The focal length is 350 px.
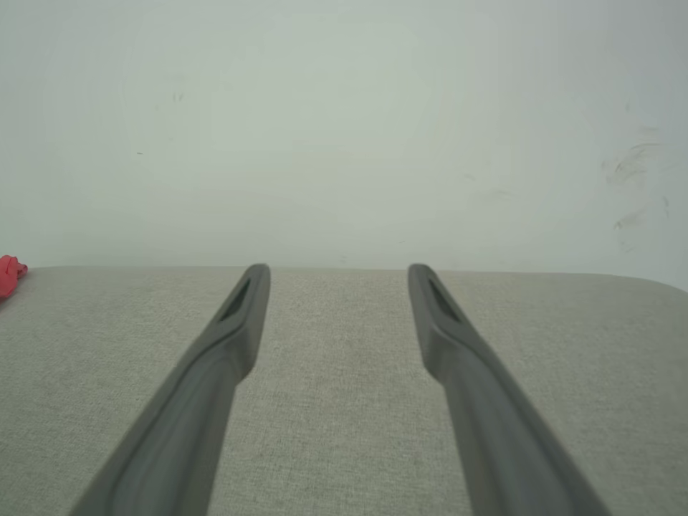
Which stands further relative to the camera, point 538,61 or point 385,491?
point 538,61

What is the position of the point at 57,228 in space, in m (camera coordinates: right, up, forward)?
(-0.651, 0.068, 0.764)

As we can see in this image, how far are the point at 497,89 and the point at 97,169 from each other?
75.3 centimetres

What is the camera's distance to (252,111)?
59.3cm

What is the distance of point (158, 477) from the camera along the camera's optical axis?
0.182ft

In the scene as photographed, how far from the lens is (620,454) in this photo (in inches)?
8.90

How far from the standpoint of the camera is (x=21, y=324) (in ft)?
1.308

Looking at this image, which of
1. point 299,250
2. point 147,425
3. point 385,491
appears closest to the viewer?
point 147,425

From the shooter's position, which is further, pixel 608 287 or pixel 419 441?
pixel 608 287

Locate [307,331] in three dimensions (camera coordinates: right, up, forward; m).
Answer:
(-0.037, -0.074, 0.356)

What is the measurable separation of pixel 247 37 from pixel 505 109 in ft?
1.386

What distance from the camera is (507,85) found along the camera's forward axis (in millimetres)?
524

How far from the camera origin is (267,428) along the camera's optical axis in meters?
0.254

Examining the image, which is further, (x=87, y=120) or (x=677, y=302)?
(x=87, y=120)

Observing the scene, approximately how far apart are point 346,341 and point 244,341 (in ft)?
0.862

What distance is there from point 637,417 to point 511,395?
27.5cm

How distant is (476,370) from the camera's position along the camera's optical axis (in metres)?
0.072

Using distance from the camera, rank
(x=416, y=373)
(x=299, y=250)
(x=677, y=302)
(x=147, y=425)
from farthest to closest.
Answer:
(x=299, y=250)
(x=677, y=302)
(x=416, y=373)
(x=147, y=425)

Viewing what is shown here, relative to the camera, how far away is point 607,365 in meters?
0.299

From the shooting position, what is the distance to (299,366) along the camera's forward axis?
12.17 inches

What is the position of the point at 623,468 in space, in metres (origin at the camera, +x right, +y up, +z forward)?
(0.178, -0.134, 0.218)

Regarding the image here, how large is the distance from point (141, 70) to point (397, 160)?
0.476 m

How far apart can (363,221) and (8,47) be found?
0.752 metres
